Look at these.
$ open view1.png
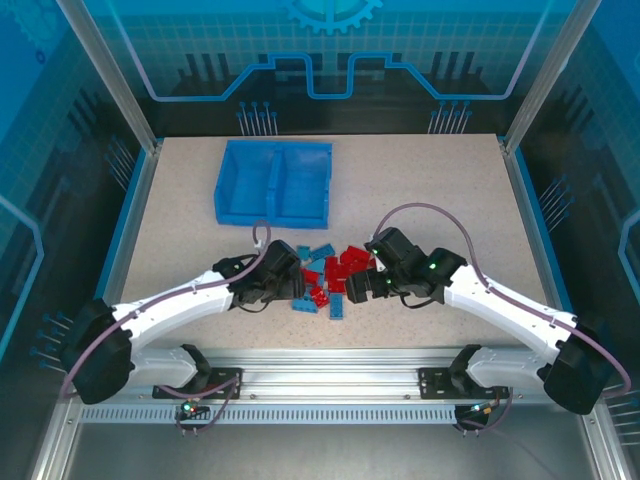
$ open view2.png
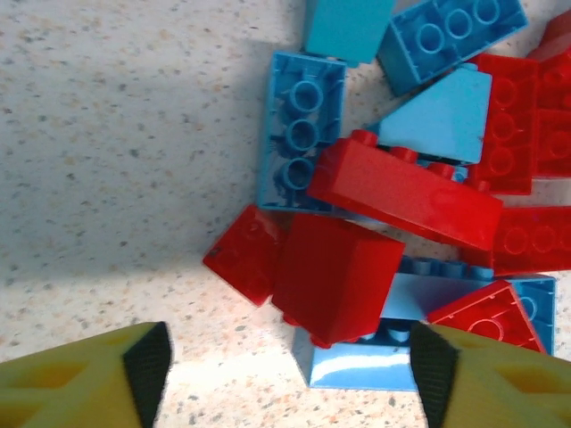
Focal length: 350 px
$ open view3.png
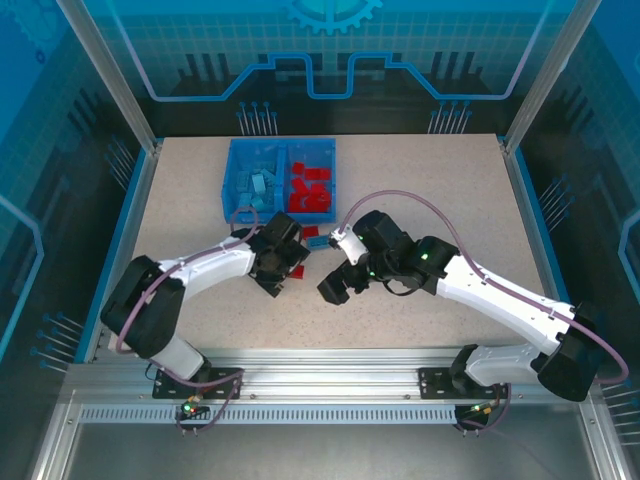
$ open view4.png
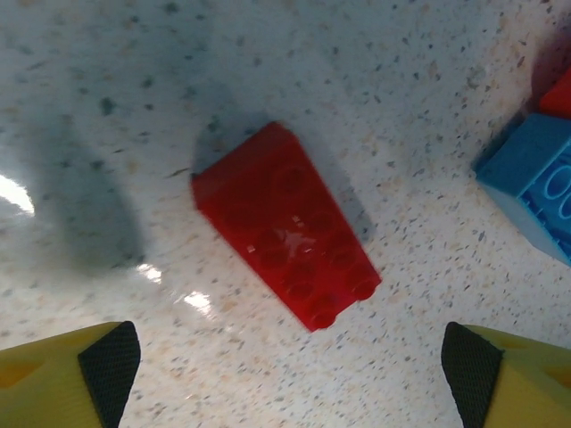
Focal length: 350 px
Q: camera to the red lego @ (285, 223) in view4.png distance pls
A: 0.097 m
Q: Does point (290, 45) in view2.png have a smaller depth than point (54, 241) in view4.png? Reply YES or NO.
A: NO
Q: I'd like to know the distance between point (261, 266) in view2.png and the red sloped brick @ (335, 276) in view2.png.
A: 0.036 m
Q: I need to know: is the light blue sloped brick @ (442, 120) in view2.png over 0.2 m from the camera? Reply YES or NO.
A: NO
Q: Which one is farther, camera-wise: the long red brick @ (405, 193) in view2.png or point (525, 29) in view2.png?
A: Point (525, 29) in view2.png
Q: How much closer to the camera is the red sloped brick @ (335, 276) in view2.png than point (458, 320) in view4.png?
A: 0.063 m
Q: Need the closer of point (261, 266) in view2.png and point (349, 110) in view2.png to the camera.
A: Point (261, 266) in view2.png
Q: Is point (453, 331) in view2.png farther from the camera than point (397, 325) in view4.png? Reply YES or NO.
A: NO
